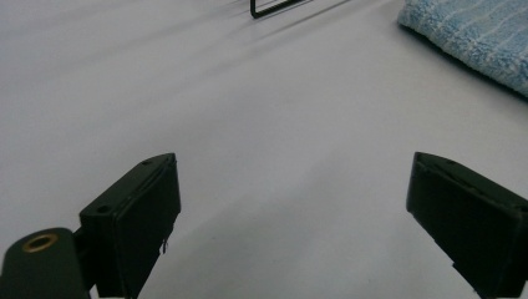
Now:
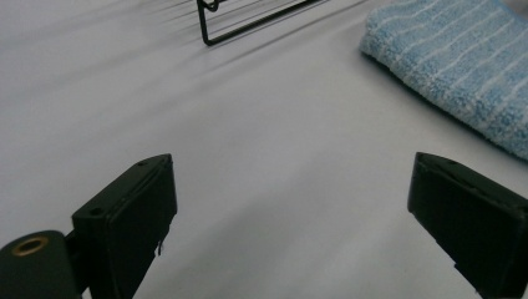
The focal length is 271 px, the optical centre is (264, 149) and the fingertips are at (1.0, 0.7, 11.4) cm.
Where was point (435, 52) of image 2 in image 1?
[476, 19]
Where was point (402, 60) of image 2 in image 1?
[444, 27]
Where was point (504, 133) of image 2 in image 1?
out of view
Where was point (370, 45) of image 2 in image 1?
[410, 15]
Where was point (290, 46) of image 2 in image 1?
[332, 19]
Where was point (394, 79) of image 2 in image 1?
[433, 47]
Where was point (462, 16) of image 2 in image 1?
out of view
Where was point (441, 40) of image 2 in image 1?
[480, 10]
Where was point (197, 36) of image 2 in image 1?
[245, 9]
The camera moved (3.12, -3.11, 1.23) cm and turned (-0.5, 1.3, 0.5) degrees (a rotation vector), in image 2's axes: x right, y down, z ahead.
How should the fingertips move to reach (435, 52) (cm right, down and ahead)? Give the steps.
Same point in image 1: (476, 19)
Lens distortion: small
Corrected for the turn = (476, 19) rotated by (0.5, -1.3, -0.5) degrees = (466, 17)
Parallax in y = 17 − 52 = -35 px
Pixels from centre = 17 − 149 = -132 px
Depth = (focal length × move down − pixels from centre × move ahead) ÷ parallax = (271 × (-3.11) − (-132) × 1.23) ÷ (-35) = (-842.81 − (-162.36)) ÷ (-35) = -680.45 ÷ (-35) = 19.4 cm
Right of the camera = (x − centre x) × depth ÷ focal length = (435 − 264) × 19.4 ÷ 271 = 12.2 cm
Down from the camera = (y − centre y) × depth ÷ focal length = (52 − 149) × 19.4 ÷ 271 = -6.9 cm
Offset = (right, down, depth) − fingertips = (12.2, -6.9, 19.4) − (1.0, 0.7, 11.4) = (11.2, -7.6, 8.0) cm
Would closing now pinch that exact spot? no
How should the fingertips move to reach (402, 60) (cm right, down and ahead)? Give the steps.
Same point in image 1: (444, 27)
Lens distortion: small
Corrected for the turn = (444, 27) rotated by (0.5, -1.3, -0.5) degrees = (435, 24)
Parallax in y = 24 − 60 = -36 px
Pixels from centre = 24 − 149 = -125 px
Depth = (focal length × move down − pixels from centre × move ahead) ÷ parallax = (271 × (-3.11) − (-125) × 1.23) ÷ (-36) = (-842.81 − (-153.75)) ÷ (-36) = -689.06 ÷ (-36) = 19.1 cm
Right of the camera = (x − centre x) × depth ÷ focal length = (402 − 264) × 19.1 ÷ 271 = 9.7 cm
Down from the camera = (y − centre y) × depth ÷ focal length = (60 − 149) × 19.1 ÷ 271 = -6.3 cm
Offset = (right, down, depth) − fingertips = (9.7, -6.3, 19.1) − (1.0, 0.7, 11.4) = (8.7, -7.0, 7.7) cm
Would closing now pinch that exact spot? no
